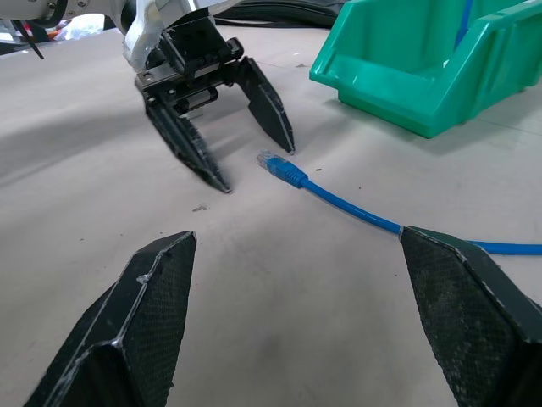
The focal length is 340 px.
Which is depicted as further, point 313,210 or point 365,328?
point 313,210

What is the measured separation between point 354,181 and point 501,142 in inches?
3.85

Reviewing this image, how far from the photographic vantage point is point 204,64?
21.5 cm

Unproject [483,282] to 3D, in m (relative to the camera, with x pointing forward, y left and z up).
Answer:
(0.065, -0.043, -0.016)

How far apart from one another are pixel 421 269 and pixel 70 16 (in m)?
0.265

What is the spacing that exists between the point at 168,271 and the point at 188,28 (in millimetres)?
185

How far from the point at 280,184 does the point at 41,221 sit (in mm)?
143

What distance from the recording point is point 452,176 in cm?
18.4

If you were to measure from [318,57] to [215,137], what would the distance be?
10.1cm

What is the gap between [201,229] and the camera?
17.6cm

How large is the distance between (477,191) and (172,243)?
6.33 inches

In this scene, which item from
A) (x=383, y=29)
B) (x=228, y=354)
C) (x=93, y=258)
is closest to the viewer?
(x=228, y=354)

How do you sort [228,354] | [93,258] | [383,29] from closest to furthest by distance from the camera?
[228,354]
[93,258]
[383,29]

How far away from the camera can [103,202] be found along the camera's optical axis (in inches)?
7.94

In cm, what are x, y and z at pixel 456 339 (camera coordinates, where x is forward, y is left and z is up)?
(7.2, -4.2, -3.0)

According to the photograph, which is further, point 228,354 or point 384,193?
point 384,193

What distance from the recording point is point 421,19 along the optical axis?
282 mm

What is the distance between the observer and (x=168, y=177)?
213 millimetres

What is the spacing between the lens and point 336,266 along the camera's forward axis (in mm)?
146

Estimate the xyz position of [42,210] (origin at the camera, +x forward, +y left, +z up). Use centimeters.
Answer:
(20.3, 13.8, -0.4)

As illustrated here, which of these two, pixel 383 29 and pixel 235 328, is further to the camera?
pixel 383 29

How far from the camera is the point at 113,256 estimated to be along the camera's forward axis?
0.167m

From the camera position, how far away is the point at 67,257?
170 millimetres
